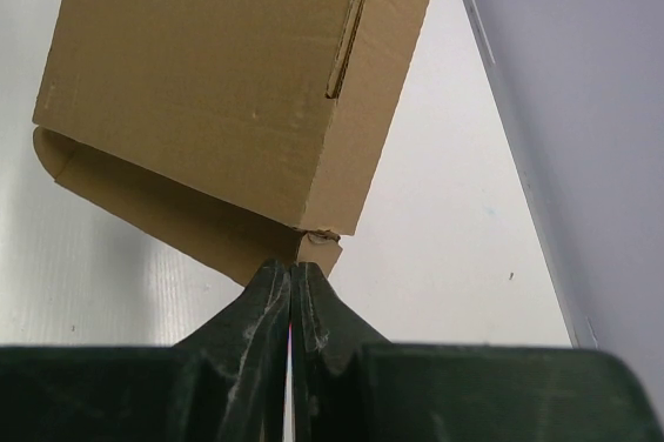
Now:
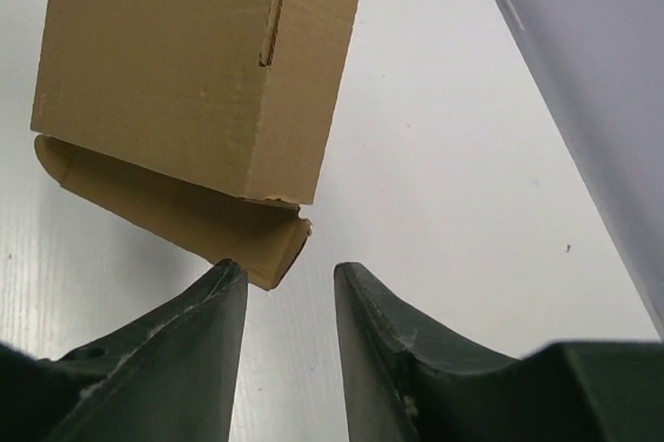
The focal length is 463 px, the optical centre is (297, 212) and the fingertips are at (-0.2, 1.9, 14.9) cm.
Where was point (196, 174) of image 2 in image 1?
[242, 197]
